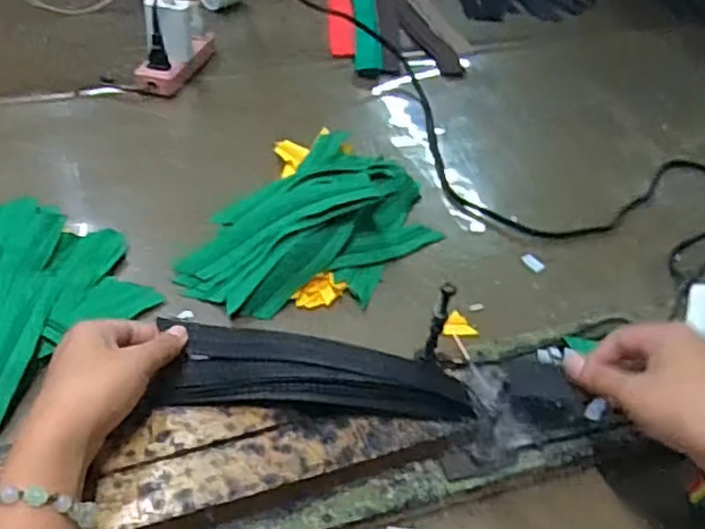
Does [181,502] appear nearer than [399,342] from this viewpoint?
Yes

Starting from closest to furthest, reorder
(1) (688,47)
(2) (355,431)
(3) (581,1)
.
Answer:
(2) (355,431)
(1) (688,47)
(3) (581,1)

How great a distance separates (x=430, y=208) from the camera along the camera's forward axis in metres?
0.672

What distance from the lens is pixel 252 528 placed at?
39.5cm

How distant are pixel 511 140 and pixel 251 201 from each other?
0.327 m

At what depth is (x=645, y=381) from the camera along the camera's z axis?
383 millimetres

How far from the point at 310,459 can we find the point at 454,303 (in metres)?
0.219

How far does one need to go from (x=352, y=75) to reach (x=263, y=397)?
520 mm

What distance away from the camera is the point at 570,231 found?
657mm

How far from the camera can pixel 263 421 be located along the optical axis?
41.8 cm

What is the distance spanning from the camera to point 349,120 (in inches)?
31.65

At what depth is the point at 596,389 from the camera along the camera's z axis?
16.51 inches

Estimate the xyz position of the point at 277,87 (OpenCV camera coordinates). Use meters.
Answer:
(-0.089, -0.207, 0.837)

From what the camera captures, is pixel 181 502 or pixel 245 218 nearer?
pixel 181 502

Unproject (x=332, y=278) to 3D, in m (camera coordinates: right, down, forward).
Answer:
(-0.017, 0.012, 0.570)

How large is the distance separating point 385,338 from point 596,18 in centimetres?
75.7

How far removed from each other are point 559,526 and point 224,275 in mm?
307

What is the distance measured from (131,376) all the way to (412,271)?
11.29 inches

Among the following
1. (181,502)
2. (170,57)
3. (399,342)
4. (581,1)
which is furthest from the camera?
(581,1)

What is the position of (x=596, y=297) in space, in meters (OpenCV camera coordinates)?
(0.203, 0.029, 0.587)

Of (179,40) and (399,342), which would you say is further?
(179,40)

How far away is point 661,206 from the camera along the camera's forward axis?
70.4 centimetres

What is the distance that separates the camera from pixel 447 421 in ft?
1.429
